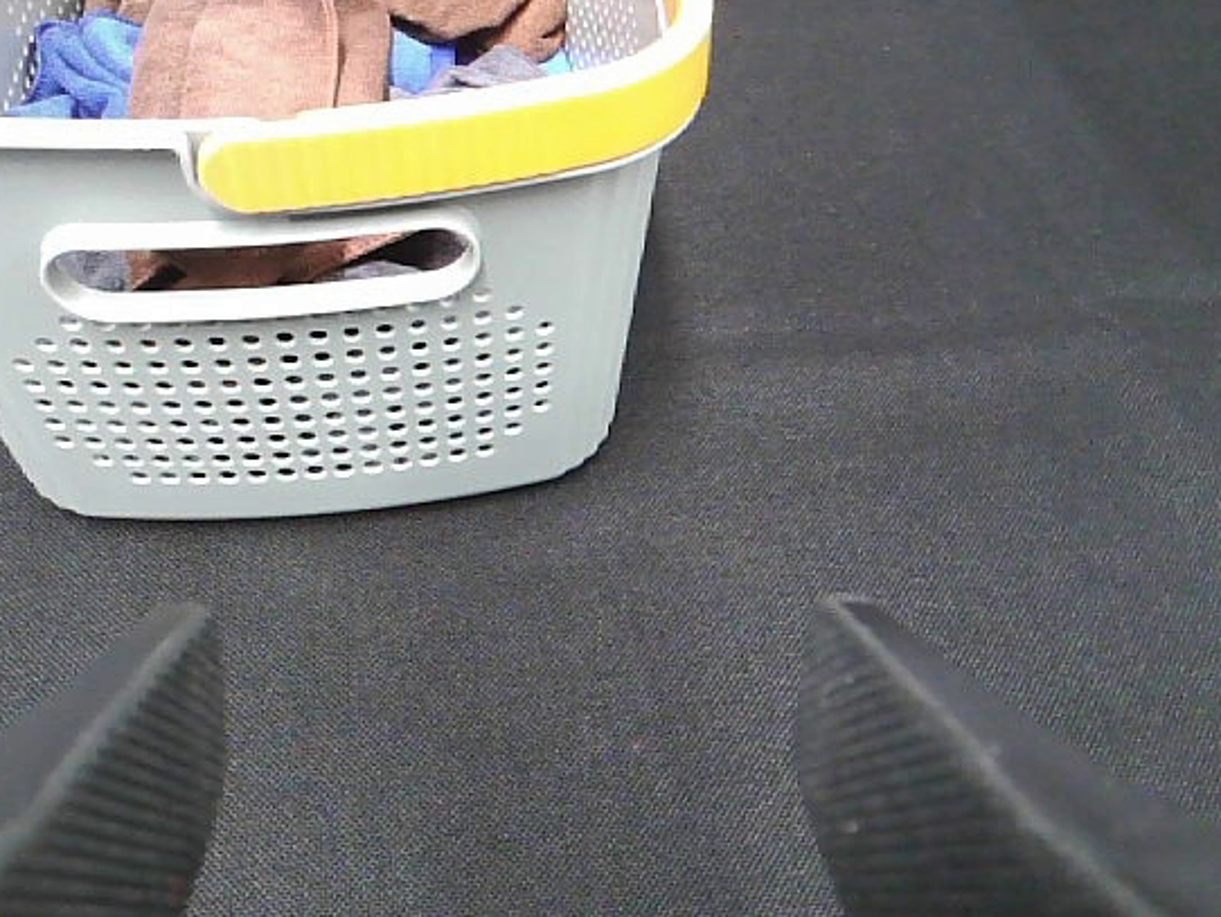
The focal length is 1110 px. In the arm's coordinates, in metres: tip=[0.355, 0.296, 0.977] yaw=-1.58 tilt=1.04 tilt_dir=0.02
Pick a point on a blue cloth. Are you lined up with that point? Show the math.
Blue cloth: at (73, 64)
Where the gripper would land if it went straight down: below the picture
Error right in the picture ≈ -0.190 m
Error up in the picture ≈ 0.357 m
Picture right, in the arm's axes = (cos(yaw), sin(yaw)) = (cos(-1.58), sin(-1.58)) = (-0.009, -1.000)
Picture up, in the arm's axes = (-sin(yaw), cos(yaw)) = (1.000, -0.009)
Move = error right · picture right + error up · picture up = -0.190 · (-0.009, -1.000) + 0.357 · (1.000, -0.009) = (0.359, 0.187) m
New position = tip + move = (0.355, 0.296) + (0.359, 0.187) = (0.714, 0.483) m
Length of the move = √(0.359² + 0.187²) = 0.405 m
Lined up (within 0.02 m)? 0.405 ≥ 0.02, so no
